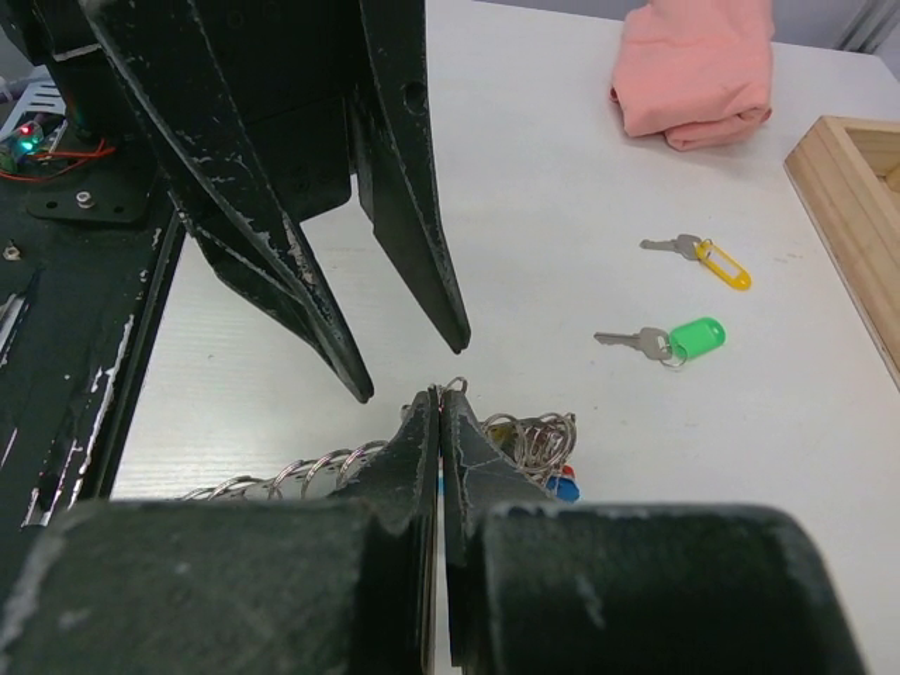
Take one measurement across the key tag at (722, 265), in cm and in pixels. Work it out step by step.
Physical size ≈ 5.0 cm
Endpoints: (698, 245), (750, 287)
Size in the image = sqrt((750 - 698)^2 + (287 - 245)^2) = 67 px
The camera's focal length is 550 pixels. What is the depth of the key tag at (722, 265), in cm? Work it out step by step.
Distance from the camera = focal length * physical size / size in the image = 550 * 5.0 / 67 = 41.0 cm
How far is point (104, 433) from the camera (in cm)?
28.7
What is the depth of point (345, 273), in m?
0.363
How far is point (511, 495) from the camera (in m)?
0.080
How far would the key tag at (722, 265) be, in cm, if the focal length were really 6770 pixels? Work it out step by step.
Distance from the camera = focal length * physical size / size in the image = 6770 * 5.0 / 67 = 505.2 cm
